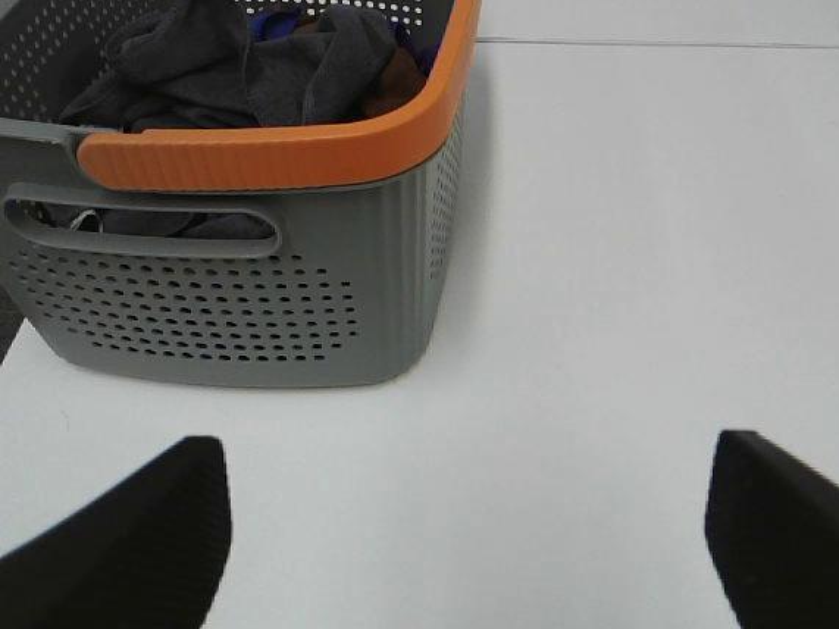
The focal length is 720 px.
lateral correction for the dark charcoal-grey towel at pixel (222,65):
15.2cm to the left.
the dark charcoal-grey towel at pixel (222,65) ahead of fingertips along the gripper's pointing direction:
39.2cm.
